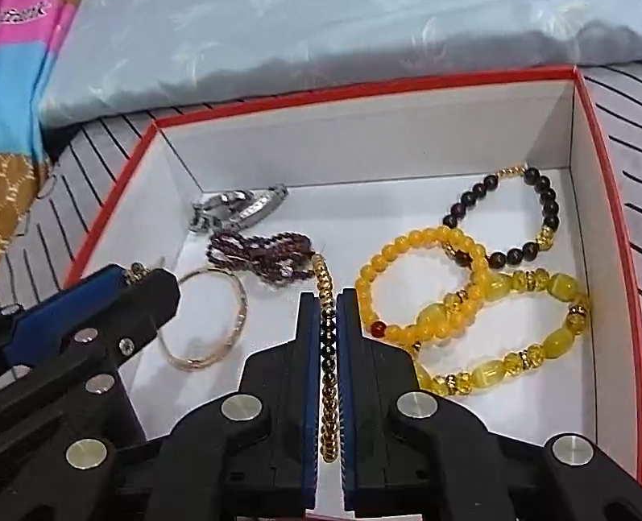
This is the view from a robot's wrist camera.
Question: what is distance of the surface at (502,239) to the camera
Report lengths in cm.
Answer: 22.9

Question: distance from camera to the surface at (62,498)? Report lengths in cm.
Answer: 5.9

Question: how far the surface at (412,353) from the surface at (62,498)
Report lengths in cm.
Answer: 16.8

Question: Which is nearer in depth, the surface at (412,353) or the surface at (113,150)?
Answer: surface at (412,353)

